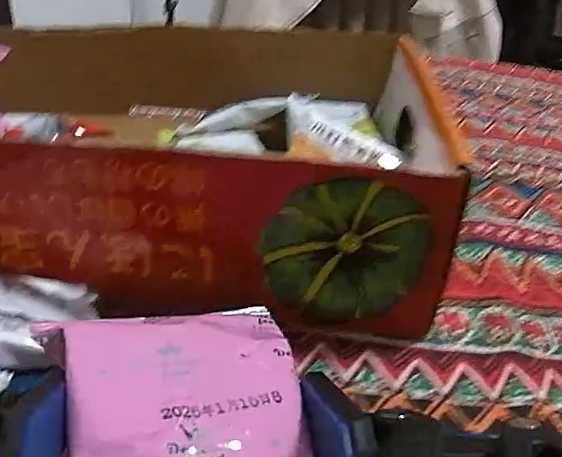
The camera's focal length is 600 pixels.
> The point at (203, 370) closer than the point at (305, 276)?
yes
> depth from camera for the red cardboard box near (106, 218)
(in inches) Just the number.
8.2
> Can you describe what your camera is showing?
My gripper is at a pink packet in front of an open red cardboard box with a green pumpkin picture and some packets inside, all on a colourful patterned cloth.
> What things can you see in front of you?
pink packet, open cardboard box, other packets, patterned cloth, gripper
> How big is the depth gap between the point at (215, 67) and the pink packet near (182, 401)? (in inches) Just the number.
11.1
